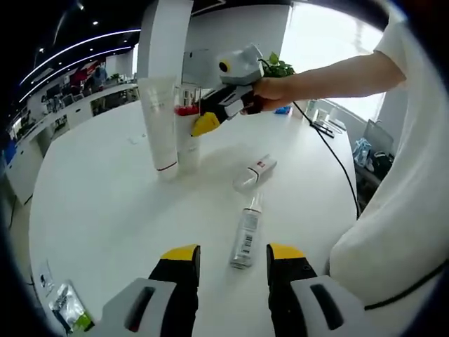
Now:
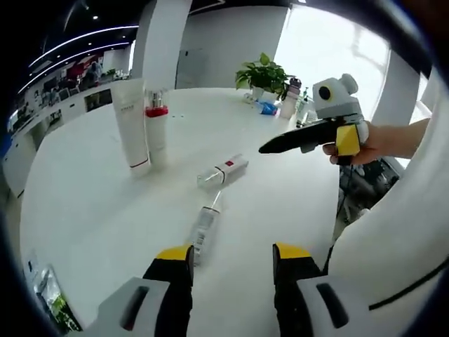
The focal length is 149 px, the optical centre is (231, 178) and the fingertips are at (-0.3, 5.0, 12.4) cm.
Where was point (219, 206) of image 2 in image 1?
[260, 207]
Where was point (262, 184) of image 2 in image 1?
[290, 184]
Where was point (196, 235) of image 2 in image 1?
[243, 237]
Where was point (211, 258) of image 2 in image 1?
[257, 259]
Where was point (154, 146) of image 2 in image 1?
[186, 147]
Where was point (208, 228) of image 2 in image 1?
[254, 229]
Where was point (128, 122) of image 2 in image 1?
[157, 121]
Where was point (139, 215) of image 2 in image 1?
[174, 222]
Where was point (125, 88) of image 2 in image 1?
[153, 85]
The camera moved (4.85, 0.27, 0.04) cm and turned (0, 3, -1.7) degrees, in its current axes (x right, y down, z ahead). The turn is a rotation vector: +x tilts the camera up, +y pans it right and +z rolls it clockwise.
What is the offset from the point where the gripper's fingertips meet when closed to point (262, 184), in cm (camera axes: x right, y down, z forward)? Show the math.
In image 1: (290, 184)
Lens distortion: too large to triangulate
Depth by eye ~ 31.1 cm
Right of the camera ~ 6.5 cm
Down from the camera ~ 1.4 cm
From the fingertips = (right, down, depth) - fingertips = (6.5, 1.4, 31.1) - (-0.3, 5.0, 12.4) = (6.8, -3.6, 18.7) cm
If I closed now, would that point be between the fingertips? no
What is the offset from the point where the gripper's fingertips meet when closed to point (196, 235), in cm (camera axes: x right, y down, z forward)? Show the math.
In image 1: (243, 237)
Lens distortion: too large to triangulate
Depth by eye ~ 17.5 cm
Right of the camera ~ -4.4 cm
Down from the camera ~ 7.2 cm
From the fingertips = (right, down, depth) - fingertips = (-4.4, 7.2, 17.5) - (-0.3, 5.0, 12.4) = (-4.1, 2.2, 5.1) cm
If I closed now, would that point be between the fingertips? no
